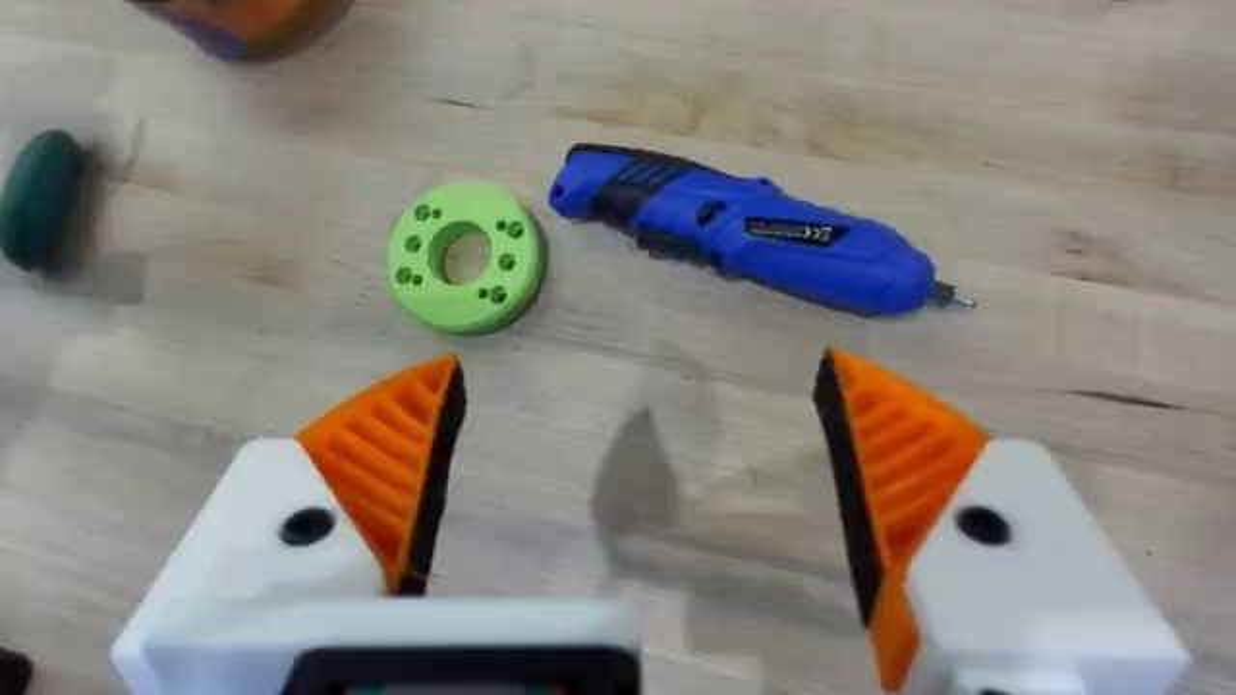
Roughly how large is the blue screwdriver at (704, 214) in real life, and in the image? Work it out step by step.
Actual span ≈ 21.8 cm
Edge pixels: (560, 173), (955, 288)
Apparent span = sqrt((955 - 560)^2 + (288 - 173)^2) = 411 px
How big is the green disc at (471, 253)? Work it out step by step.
Actual span ≈ 8.7 cm
Edge pixels: (411, 314), (520, 205)
Apparent span = sqrt((520 - 411)^2 + (314 - 205)^2) = 154 px
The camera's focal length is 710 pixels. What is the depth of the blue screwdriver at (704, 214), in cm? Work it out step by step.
Depth = focal length * actual span / apparent span = 710 * 21.8 / 411 = 37.7 cm
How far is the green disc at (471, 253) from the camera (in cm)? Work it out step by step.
Depth = focal length * actual span / apparent span = 710 * 8.7 / 154 = 40.1 cm
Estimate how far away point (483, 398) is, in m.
0.404
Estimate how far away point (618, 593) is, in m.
0.375
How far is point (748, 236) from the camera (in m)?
0.357
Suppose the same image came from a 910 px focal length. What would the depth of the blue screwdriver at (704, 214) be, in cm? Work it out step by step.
Depth = focal length * actual span / apparent span = 910 * 21.8 / 411 = 48.3 cm
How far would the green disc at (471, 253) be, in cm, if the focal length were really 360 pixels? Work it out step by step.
Depth = focal length * actual span / apparent span = 360 * 8.7 / 154 = 20.3 cm
